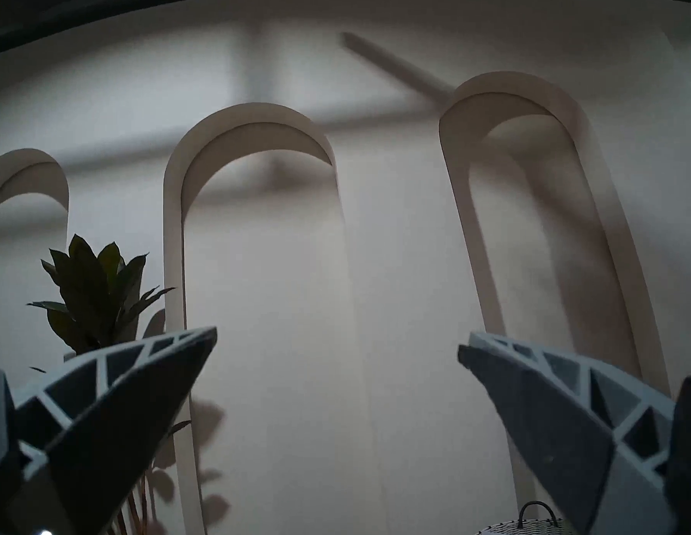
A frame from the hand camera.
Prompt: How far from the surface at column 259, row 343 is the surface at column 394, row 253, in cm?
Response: 72.9 cm

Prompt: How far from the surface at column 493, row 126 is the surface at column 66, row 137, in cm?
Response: 222.4 cm

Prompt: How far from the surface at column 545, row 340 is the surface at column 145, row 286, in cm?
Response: 178.6 cm

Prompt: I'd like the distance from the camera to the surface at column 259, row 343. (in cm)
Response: 169.8 cm

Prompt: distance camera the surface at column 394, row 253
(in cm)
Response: 157.6 cm

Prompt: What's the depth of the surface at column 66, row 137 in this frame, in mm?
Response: 1692 mm

